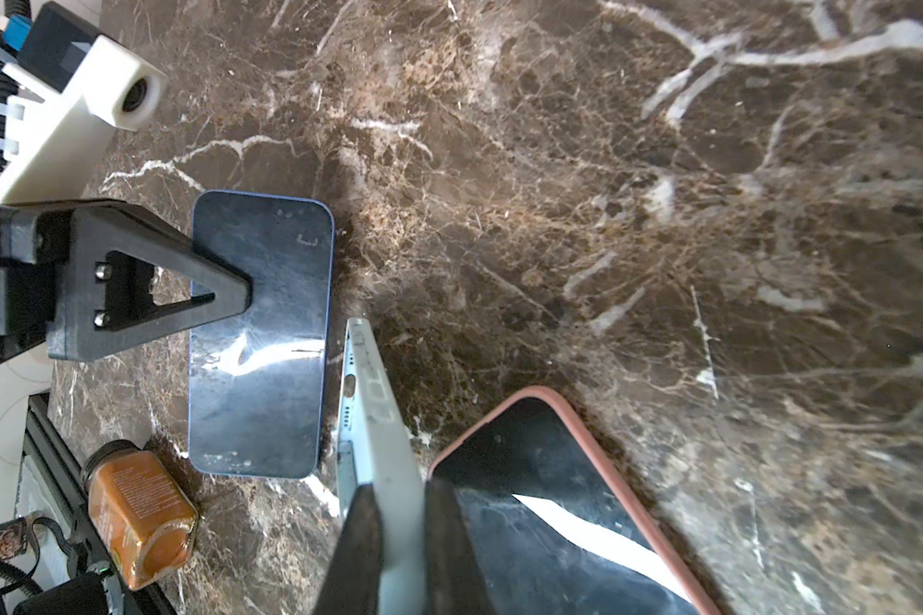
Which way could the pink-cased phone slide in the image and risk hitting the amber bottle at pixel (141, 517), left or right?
Left.

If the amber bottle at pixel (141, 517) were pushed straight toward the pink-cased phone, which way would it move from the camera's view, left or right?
Right.

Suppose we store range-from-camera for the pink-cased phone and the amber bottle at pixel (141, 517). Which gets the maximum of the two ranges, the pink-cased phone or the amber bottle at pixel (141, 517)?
The amber bottle.

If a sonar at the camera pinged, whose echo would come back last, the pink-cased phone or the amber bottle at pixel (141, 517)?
The amber bottle.

